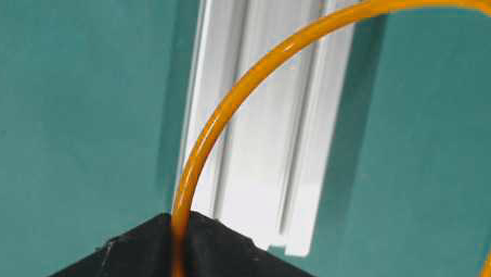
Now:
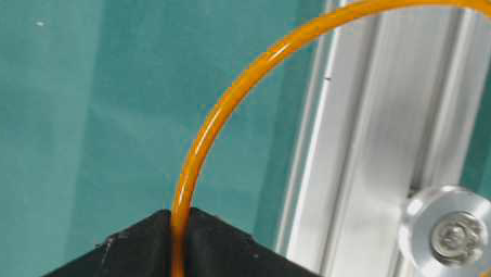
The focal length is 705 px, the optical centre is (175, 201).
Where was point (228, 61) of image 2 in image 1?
out of view
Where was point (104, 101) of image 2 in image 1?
out of view
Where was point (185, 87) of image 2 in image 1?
out of view
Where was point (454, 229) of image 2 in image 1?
out of view
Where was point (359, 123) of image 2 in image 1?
out of view
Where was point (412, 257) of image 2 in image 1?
out of view
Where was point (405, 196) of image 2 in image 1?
out of view
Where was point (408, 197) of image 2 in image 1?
out of view
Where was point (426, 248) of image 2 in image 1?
out of view
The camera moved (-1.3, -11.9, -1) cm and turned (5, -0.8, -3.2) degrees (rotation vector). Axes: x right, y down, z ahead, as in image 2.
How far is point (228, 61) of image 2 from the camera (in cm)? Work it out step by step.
In image 1: out of view, so can't triangulate
Depth by eye ≈ 28.1 cm
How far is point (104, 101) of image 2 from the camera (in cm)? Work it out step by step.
In image 1: out of view, so can't triangulate
Depth by eye ≈ 28.4 cm
